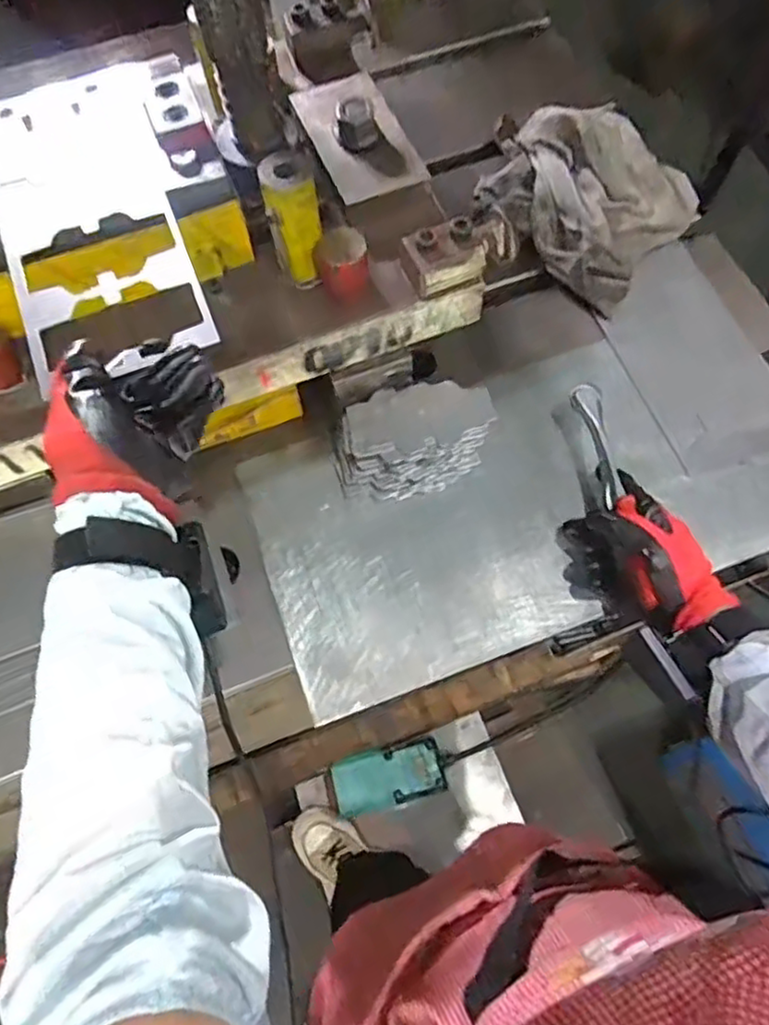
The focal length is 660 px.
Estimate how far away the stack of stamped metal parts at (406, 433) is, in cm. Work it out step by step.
Opposite edges: (336, 439), (487, 438)
True size ≈ 13.9 cm
Size in the image = √((487 − 336)² + (439 − 438)²) = 151 px
Depth = focal length × true size ÷ size in the image = 660 × 13.9 ÷ 151 = 60.8 cm
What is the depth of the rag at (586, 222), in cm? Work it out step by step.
Opposite edges: (505, 116), (649, 253)
True size ≈ 21.2 cm
Size in the image = √((649 − 505)² + (253 − 116)²) = 199 px
Depth = focal length × true size ÷ size in the image = 660 × 21.2 ÷ 199 = 70.3 cm
